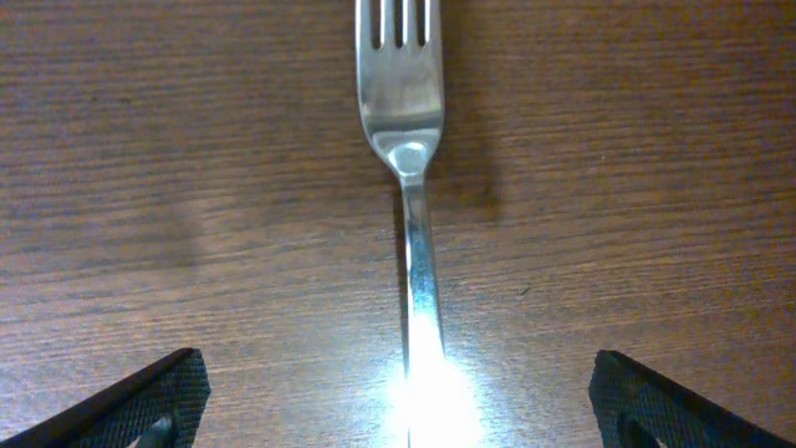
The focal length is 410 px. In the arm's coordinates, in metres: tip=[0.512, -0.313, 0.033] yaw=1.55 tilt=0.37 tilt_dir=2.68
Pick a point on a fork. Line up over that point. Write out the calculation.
Fork: at (399, 67)
Going straight down, the gripper lands at: (375, 319)
Gap right in the picture ~ 0.006 m
Gap up in the picture ~ 0.077 m
Picture right, in the arm's axes = (cos(yaw), sin(yaw)) = (cos(1.55), sin(1.55)) = (0.021, 1.000)
Picture up, in the arm's axes = (-sin(yaw), cos(yaw)) = (-1.000, 0.021)
Move = gap right * picture right + gap up * picture up = 0.006 * (0.021, 1.000) + 0.077 * (-1.000, 0.021) = (-0.077, 0.008) m
New position = tip + move = (0.512, -0.313) + (-0.077, 0.008) = (0.435, -0.305) m
Length of the move = sqrt((-0.077)**2 + 0.008**2) = 0.077 m
Lined up before the move (within 0.02 m)? 0.077 >= 0.02, so no
